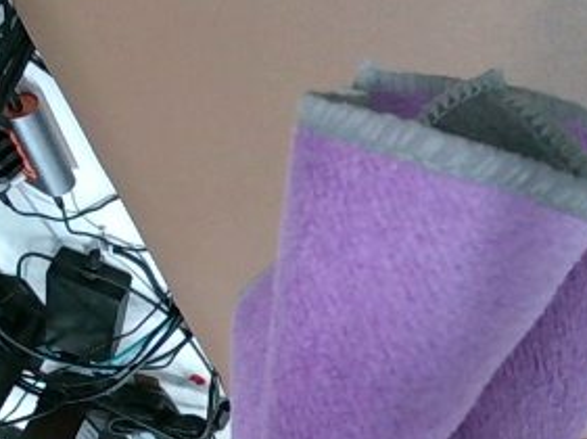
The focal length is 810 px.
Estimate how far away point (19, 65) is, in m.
0.591
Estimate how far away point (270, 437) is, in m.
0.136
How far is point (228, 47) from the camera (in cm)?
53.3
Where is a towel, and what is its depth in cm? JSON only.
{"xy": [445, 316], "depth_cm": 11.9}
